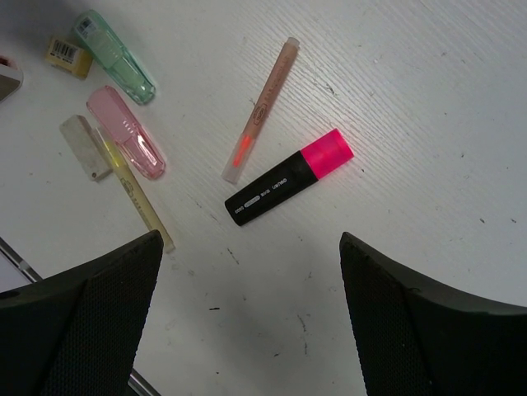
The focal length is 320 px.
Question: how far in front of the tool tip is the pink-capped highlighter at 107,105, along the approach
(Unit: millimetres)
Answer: 145

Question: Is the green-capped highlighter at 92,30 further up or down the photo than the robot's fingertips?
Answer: Up

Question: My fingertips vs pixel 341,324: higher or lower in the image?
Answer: Higher

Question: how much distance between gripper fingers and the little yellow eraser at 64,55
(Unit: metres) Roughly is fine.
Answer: 0.24

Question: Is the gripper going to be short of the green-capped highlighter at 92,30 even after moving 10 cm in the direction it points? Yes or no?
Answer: Yes

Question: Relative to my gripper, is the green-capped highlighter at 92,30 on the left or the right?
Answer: left

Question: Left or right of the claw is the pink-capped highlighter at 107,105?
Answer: left

